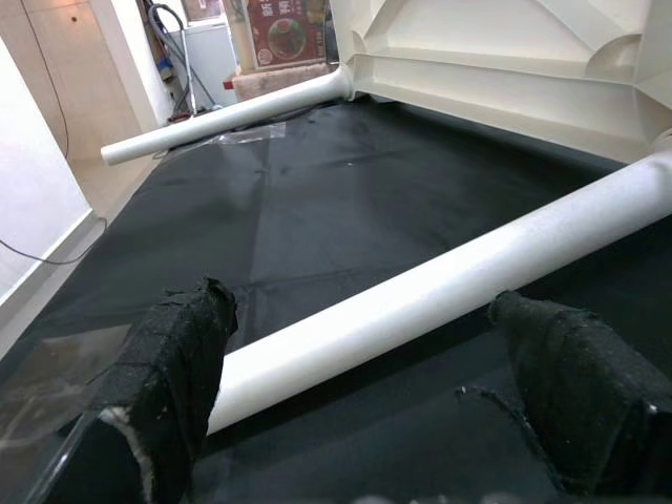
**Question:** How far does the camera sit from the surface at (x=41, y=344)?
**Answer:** 26.1 cm

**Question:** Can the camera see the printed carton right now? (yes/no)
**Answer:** Yes

